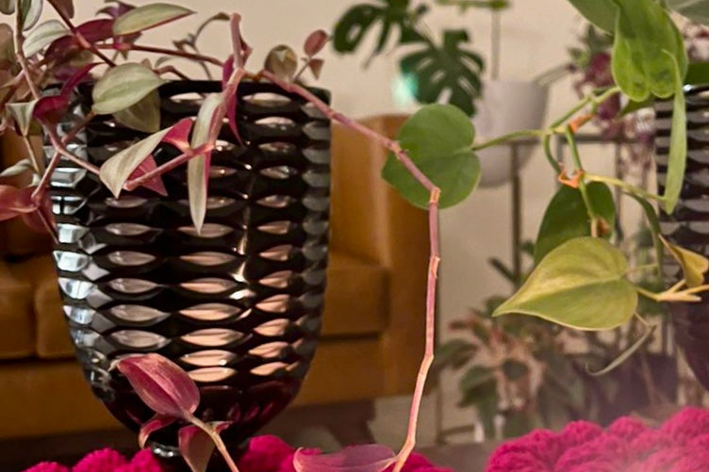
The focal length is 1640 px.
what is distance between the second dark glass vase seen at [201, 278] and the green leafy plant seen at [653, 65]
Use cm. 21.9 centimeters
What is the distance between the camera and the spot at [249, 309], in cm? 73.0 centimeters
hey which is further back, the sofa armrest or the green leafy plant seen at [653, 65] The sofa armrest
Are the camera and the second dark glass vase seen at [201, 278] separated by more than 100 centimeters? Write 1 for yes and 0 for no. 0
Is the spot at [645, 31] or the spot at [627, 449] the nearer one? The spot at [645, 31]
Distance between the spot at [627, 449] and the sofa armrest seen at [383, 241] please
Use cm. 171.1 centimeters
